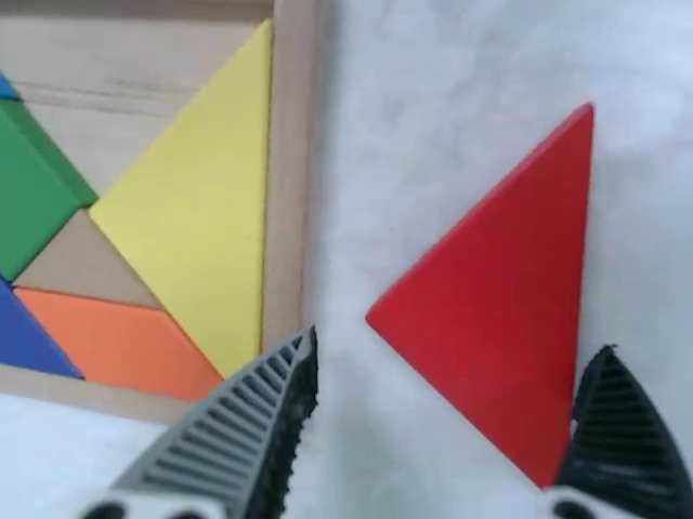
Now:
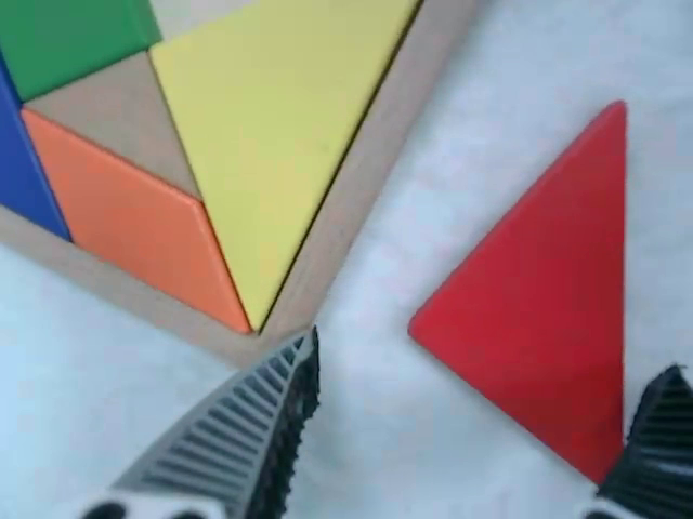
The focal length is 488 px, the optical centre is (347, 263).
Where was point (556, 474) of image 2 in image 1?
[504, 462]
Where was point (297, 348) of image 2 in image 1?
on the gripper
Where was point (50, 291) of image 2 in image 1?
[39, 410]
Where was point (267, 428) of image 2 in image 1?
on the gripper
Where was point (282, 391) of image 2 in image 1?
on the gripper
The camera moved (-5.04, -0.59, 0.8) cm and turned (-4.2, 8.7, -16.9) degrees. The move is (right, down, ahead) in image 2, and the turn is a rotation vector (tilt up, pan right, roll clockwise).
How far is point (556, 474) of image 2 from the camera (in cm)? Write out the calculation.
Match in image 1: (504, 462)
Lens distortion: small
Corrected for the turn = (504, 462) rotated by (4.2, -8.7, 16.9) degrees = (368, 441)
Shift in x = 368 - 556 = -188 px
Pixels from centre = 368 - 347 = 21 px
Depth = (focal length * move right - pixels from centre * move ahead) / shift = (488 * (-5.04) - 21 * 0.8) / (-188) = (-2459.52 - 16.8) / (-188) = -2476.32 / (-188) = 13.2 cm
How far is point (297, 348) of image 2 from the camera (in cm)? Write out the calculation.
Match in image 1: it moves with the camera, so can't triangulate
Depth: about 11.4 cm
